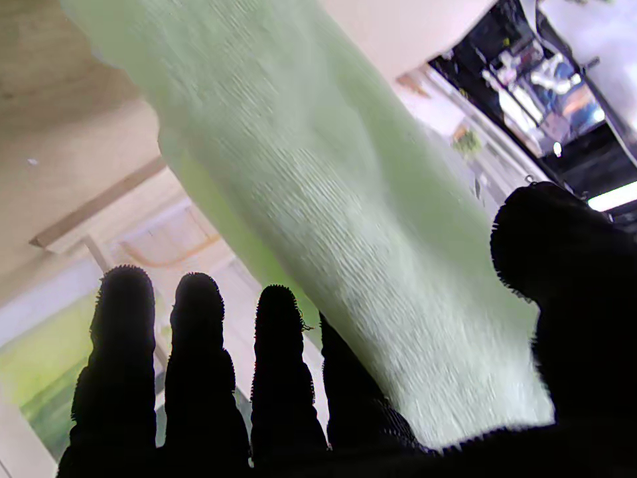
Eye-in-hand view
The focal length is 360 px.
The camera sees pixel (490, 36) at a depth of 3.27 meters.
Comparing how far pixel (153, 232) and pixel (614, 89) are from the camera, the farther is pixel (614, 89).
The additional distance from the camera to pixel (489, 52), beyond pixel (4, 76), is 3.13 meters.
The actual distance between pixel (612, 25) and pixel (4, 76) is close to 1.86 meters.
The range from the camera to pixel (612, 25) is 1.37 meters.
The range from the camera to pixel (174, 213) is 0.59 meters.
